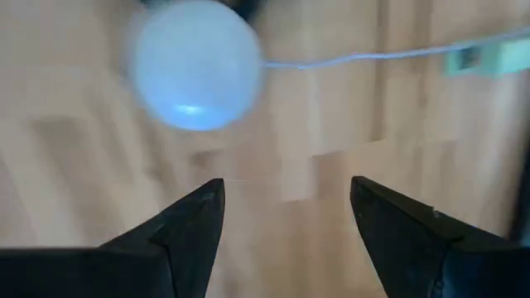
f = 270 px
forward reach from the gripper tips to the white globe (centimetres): 1.6
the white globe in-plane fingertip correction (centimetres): left: 3.8 / up: 4.8
